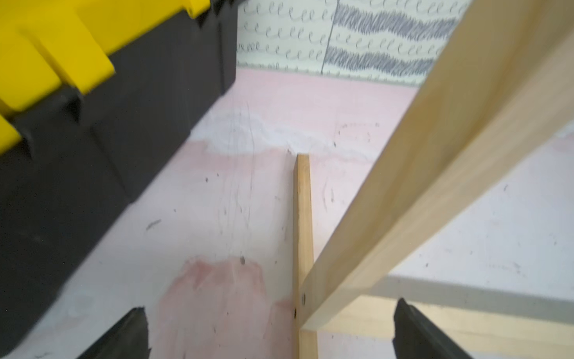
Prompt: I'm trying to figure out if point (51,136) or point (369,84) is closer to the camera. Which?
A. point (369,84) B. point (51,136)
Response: B. point (51,136)

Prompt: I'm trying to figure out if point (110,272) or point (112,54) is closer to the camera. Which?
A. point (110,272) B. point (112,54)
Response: B. point (112,54)

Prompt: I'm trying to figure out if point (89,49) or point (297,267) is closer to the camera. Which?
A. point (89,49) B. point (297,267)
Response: A. point (89,49)

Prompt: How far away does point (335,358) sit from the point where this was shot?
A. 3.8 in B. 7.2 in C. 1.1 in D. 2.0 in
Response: B. 7.2 in

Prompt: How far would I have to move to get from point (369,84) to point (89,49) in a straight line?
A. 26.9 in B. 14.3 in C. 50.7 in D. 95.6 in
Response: B. 14.3 in

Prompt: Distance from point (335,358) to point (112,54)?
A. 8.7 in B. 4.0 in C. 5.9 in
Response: A. 8.7 in

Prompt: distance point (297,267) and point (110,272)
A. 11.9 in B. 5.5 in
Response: B. 5.5 in

